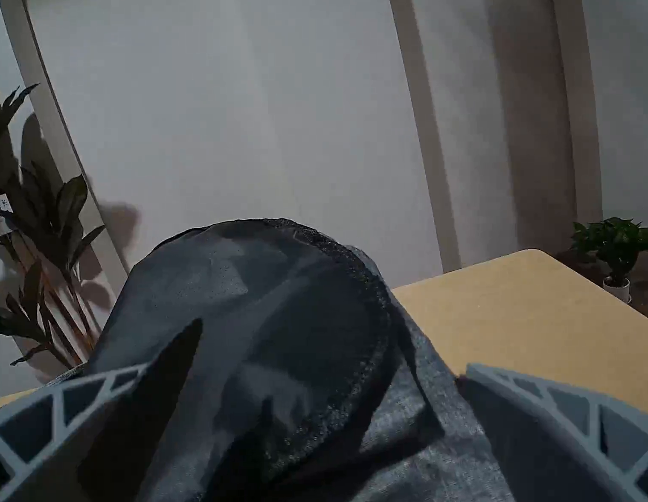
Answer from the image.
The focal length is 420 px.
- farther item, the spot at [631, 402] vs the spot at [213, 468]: spot at [631, 402]
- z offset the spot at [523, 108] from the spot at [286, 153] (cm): 24
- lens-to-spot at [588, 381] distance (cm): 33
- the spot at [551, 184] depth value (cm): 186
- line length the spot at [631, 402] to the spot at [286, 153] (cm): 134
